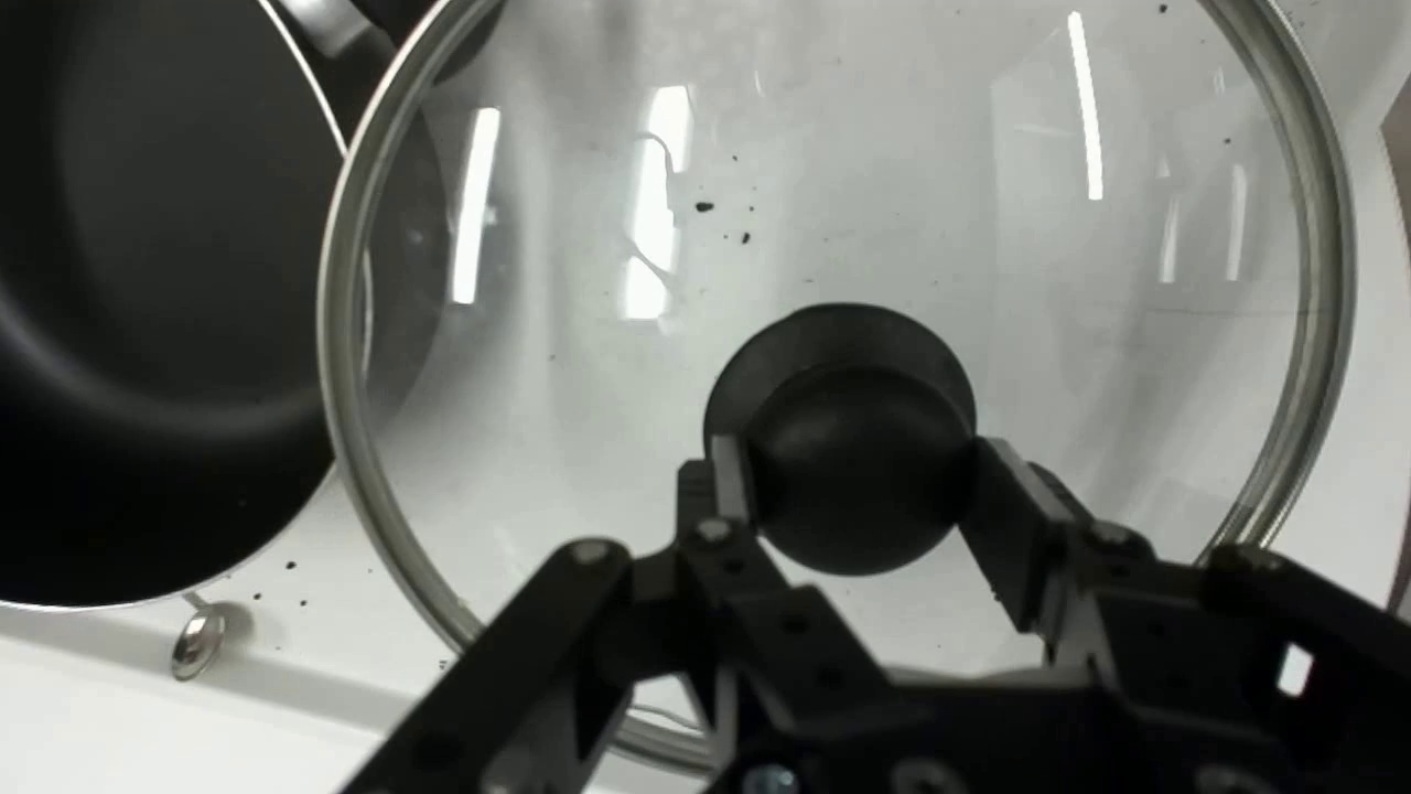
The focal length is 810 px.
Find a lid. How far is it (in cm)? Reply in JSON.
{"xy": [1036, 172], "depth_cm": 31.1}
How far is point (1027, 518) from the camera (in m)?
0.139
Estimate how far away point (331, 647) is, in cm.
40.8
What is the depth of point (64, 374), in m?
0.356
